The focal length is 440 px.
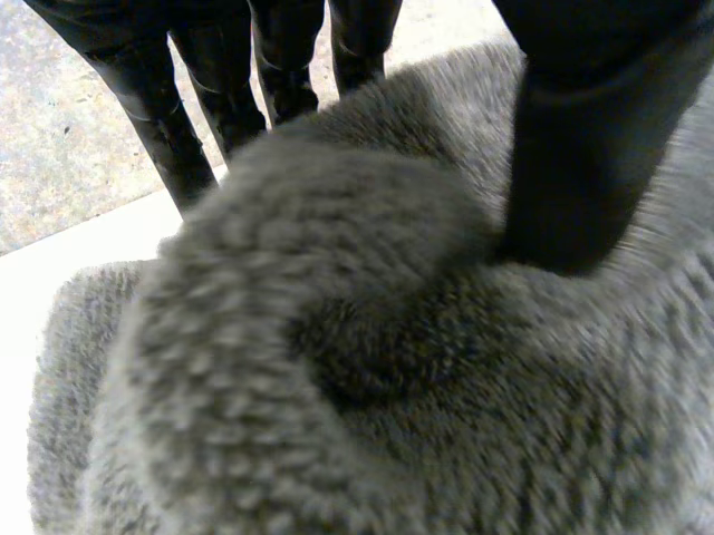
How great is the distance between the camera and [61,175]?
0.497 m

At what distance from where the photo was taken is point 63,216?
1.672 ft

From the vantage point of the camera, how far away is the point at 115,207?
1.740ft

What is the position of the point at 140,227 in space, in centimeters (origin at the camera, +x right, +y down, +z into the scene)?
(-23.4, -4.7, 46.8)

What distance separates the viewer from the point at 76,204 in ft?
1.678

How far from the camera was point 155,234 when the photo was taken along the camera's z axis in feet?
1.467

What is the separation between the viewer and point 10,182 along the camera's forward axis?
478 mm

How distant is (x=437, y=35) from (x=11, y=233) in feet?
2.028

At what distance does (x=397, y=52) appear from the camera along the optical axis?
628 millimetres

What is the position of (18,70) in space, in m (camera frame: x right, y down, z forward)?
(-0.354, -0.209, 0.452)

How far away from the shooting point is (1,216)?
0.484 meters

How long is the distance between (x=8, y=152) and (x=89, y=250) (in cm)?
14.6

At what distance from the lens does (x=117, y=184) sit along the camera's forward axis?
524 mm

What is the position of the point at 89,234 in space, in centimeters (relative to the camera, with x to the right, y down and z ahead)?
(-30.0, -4.1, 48.6)

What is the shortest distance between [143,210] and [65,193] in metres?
0.092

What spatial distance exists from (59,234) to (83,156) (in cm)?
9.5
